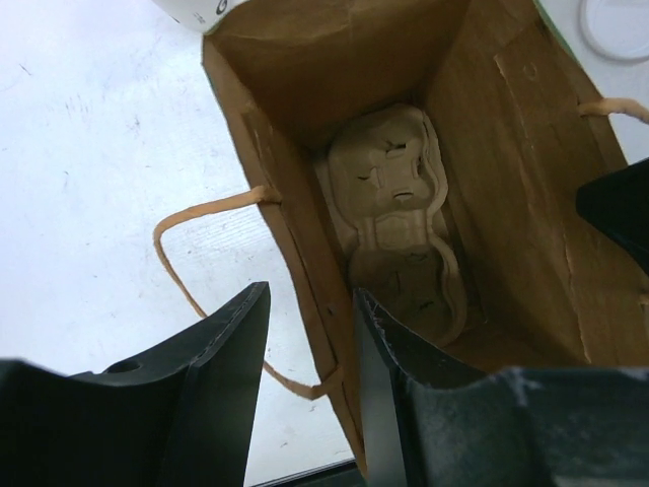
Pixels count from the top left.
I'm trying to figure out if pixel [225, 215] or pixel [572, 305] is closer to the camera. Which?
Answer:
pixel [572, 305]
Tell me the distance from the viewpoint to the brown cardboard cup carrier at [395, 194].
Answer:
about 379 mm
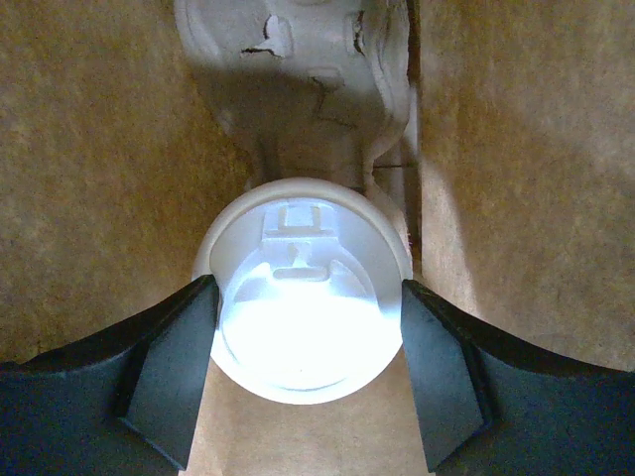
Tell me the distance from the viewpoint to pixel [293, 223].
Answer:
about 130 mm
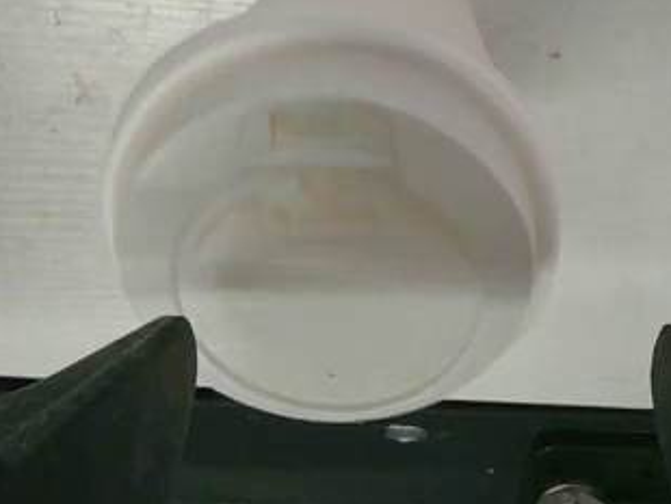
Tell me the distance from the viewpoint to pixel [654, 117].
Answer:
about 261 mm
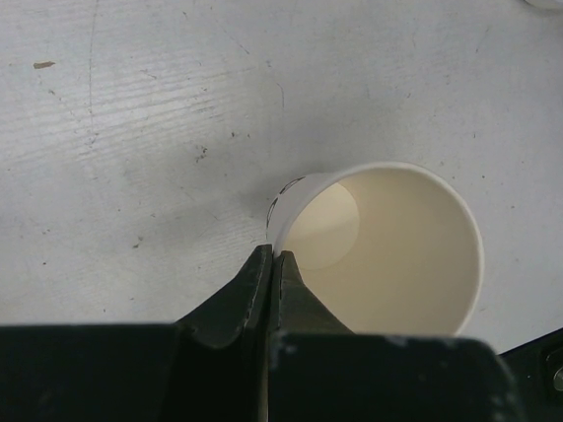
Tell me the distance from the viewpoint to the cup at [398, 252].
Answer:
about 199 mm
